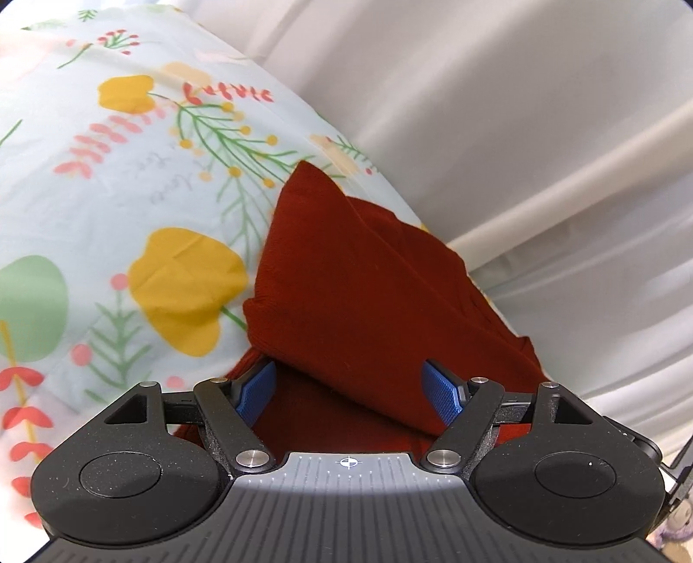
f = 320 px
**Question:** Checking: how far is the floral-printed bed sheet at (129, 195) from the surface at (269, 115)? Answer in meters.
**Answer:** 0.178 m.

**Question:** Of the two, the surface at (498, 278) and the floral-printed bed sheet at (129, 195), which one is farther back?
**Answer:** The surface at (498, 278).

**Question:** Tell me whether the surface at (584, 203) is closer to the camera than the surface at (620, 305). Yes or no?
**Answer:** Yes.

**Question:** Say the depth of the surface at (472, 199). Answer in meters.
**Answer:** 0.391 m.

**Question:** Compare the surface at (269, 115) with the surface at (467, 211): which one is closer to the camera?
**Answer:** The surface at (269, 115).

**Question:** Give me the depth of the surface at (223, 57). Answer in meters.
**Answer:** 0.293 m.

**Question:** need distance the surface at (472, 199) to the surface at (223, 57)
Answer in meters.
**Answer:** 0.361 m.

